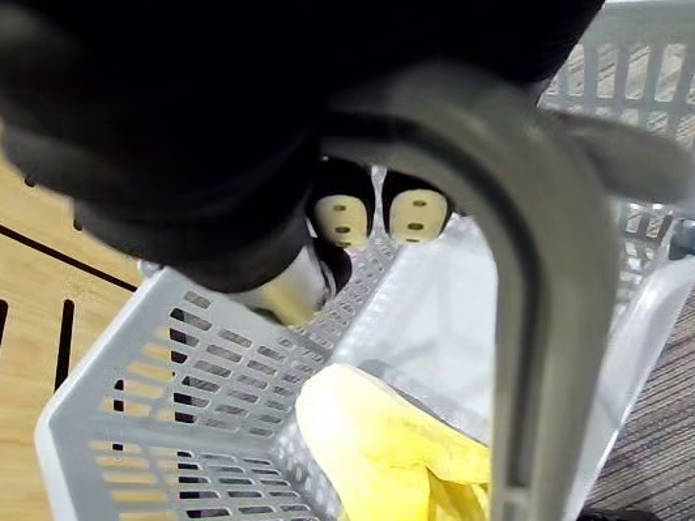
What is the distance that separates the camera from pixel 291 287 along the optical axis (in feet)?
0.319

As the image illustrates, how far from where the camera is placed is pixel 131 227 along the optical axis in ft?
0.211

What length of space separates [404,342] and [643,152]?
1.013 ft

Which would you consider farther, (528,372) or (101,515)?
(101,515)

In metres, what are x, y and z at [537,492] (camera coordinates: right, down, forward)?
(0.045, 0.055, 0.095)

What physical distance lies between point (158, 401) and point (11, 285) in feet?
1.613

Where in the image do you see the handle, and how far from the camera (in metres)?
(551, 317), 0.065 metres

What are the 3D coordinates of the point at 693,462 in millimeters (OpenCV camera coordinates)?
(391, 229, 446)

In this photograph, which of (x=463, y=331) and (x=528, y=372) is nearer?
(x=528, y=372)

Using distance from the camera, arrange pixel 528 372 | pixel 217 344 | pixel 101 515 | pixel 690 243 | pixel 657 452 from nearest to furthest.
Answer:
1. pixel 528 372
2. pixel 690 243
3. pixel 101 515
4. pixel 217 344
5. pixel 657 452

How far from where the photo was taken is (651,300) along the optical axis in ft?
0.515

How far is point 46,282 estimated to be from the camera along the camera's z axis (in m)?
0.660

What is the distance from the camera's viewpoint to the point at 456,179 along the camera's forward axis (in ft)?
0.212

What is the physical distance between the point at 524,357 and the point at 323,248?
0.180 ft

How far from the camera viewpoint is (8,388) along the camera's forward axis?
1.714ft

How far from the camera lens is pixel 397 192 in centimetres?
9.1

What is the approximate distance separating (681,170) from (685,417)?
0.540m

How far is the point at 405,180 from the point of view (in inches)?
3.48
